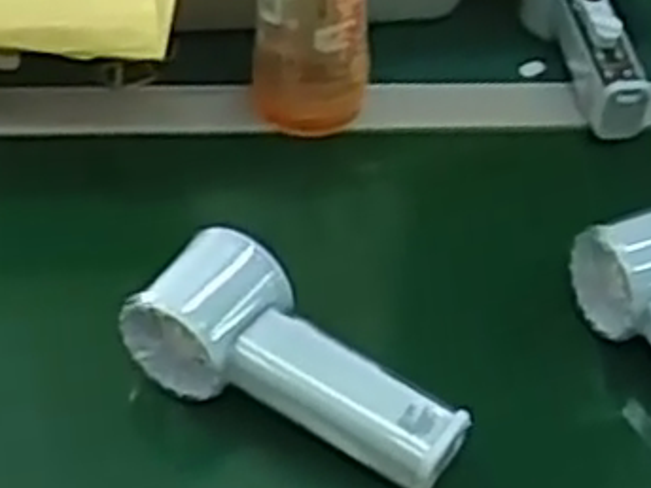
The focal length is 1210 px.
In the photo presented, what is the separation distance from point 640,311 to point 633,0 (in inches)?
10.95

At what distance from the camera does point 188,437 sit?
0.562 meters

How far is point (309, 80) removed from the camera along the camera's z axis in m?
0.660

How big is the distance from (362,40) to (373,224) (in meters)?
0.544

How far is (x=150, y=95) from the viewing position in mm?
718

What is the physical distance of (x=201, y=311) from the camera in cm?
51.4

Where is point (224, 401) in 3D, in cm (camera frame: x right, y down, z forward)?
(-4.5, 7.0, 54.1)

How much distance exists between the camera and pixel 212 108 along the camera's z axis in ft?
2.341

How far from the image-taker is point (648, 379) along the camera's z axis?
56.4cm

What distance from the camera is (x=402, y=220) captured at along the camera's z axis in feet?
3.822

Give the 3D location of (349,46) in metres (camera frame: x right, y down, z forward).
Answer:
(0.013, -0.105, 0.652)

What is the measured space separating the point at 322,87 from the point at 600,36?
16.8 centimetres

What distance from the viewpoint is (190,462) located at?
568 millimetres

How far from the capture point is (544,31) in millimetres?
751

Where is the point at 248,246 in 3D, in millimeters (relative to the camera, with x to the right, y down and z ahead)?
(-33, 1, 533)

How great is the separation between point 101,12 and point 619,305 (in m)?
0.289

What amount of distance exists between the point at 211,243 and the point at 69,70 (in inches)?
8.95
